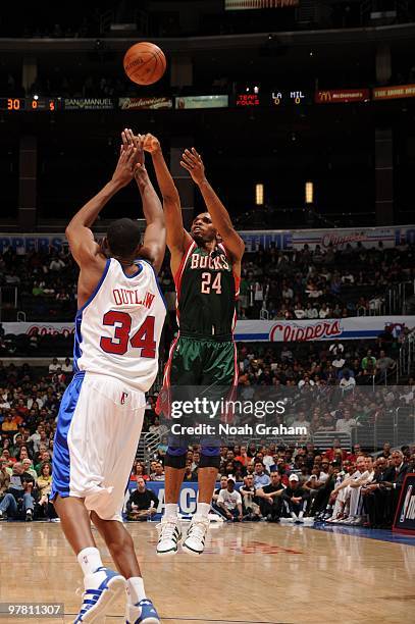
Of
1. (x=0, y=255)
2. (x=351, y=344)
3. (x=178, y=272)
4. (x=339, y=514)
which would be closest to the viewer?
(x=178, y=272)

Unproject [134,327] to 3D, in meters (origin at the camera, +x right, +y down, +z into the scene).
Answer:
(-0.47, 0.10, 5.79)

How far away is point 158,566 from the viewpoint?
10.6 m

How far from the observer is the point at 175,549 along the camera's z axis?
7.44 meters

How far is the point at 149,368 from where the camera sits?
5832mm

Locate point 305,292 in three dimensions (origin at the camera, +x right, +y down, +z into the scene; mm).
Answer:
(3505, -712, 32375)

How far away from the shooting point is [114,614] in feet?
23.3

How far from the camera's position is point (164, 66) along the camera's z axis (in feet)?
30.8

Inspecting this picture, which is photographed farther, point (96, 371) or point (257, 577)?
point (257, 577)

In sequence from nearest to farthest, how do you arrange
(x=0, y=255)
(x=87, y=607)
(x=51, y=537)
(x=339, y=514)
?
(x=87, y=607)
(x=51, y=537)
(x=339, y=514)
(x=0, y=255)

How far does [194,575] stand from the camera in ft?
31.4

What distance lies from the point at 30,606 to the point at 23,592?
2.91ft

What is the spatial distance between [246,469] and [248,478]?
877 mm

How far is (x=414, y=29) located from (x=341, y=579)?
29.8m

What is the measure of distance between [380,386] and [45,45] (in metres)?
21.6

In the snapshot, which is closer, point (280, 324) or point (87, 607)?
point (87, 607)

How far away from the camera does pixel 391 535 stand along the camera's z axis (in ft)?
52.6

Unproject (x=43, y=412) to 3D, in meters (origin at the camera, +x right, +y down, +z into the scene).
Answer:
(-4.75, 2.90, 26.14)

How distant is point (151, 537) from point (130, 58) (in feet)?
28.3

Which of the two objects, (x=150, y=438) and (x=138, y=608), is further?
(x=150, y=438)

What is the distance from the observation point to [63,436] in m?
5.58

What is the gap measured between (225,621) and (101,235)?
1185 inches

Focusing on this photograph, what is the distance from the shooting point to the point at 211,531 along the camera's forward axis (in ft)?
54.6
